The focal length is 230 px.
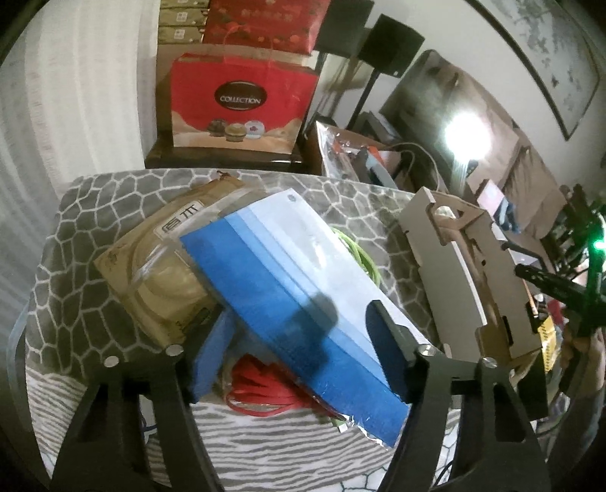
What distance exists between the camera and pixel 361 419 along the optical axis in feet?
0.323

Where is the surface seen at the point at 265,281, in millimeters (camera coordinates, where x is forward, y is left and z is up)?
(123, 19, -20)

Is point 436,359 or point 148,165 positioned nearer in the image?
point 436,359

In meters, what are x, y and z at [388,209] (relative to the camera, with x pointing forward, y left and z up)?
(0.295, -0.116, 0.046)

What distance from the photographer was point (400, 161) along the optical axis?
0.714m

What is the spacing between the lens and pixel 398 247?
10.28 inches

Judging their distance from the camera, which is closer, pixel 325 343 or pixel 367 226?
pixel 325 343

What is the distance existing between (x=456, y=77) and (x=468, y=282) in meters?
0.920

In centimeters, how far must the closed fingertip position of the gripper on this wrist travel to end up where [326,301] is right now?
1.7

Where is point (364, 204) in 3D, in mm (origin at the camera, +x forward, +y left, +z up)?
(284, -79, 50)

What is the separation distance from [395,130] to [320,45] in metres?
0.497

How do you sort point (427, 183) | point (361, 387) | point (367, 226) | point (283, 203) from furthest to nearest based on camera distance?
point (427, 183) → point (367, 226) → point (283, 203) → point (361, 387)

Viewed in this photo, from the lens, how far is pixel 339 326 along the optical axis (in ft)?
0.430

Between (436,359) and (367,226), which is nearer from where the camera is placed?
(436,359)

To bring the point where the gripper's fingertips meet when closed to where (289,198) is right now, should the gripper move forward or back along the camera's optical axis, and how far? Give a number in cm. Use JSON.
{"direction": "forward", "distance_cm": 3.6}

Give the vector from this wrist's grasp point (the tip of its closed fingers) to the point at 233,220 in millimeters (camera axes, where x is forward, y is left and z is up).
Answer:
(2, 39, 49)

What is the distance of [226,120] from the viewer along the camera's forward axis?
18.66 inches

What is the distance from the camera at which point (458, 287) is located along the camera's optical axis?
7.44 inches

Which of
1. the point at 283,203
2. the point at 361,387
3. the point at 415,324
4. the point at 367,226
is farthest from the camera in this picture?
the point at 367,226

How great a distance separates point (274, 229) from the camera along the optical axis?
14.5 centimetres

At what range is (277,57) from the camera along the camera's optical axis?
42.3 cm

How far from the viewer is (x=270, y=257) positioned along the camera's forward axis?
0.437ft

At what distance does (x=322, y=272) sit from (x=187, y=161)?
51.4cm

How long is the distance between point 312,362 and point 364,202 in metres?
0.223

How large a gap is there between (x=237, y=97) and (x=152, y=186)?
0.340m

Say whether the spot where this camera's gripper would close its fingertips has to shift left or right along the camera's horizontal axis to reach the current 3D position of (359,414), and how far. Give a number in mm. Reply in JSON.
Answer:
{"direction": "right", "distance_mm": 32}

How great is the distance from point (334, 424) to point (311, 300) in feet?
0.348
